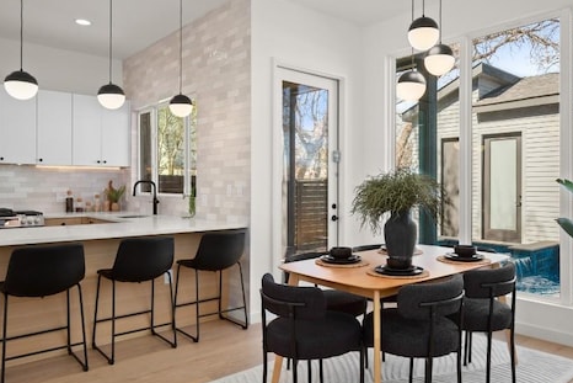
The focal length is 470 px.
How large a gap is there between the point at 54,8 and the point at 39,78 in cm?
162

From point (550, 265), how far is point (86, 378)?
3.66m

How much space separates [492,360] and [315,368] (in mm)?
1296

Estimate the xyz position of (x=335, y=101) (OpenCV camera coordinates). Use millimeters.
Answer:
(550, -1006, 5179)

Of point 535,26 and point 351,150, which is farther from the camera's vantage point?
point 351,150

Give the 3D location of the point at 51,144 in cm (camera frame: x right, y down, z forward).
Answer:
(-294, -59, 612)

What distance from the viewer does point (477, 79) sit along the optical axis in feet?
14.1

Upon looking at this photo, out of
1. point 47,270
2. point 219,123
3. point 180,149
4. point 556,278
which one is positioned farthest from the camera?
point 180,149

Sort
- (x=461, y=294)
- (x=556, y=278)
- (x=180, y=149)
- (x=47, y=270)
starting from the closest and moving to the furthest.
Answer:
1. (x=461, y=294)
2. (x=47, y=270)
3. (x=556, y=278)
4. (x=180, y=149)

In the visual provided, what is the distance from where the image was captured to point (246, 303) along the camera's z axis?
14.5 ft

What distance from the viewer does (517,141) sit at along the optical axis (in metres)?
4.00

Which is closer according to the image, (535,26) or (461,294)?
(461,294)

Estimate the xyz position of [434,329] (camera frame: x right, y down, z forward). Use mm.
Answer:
(793, 734, 2451)

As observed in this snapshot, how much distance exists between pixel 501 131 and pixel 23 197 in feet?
18.9

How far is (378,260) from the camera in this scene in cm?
310

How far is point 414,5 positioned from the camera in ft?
15.1

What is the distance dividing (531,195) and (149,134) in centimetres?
479

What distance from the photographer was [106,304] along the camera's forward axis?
13.1 ft

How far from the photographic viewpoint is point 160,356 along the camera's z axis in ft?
12.0

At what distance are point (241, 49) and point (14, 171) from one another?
361 centimetres

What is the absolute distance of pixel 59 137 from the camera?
6179 mm

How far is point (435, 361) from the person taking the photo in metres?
3.34

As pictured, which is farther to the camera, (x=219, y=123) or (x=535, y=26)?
(x=219, y=123)
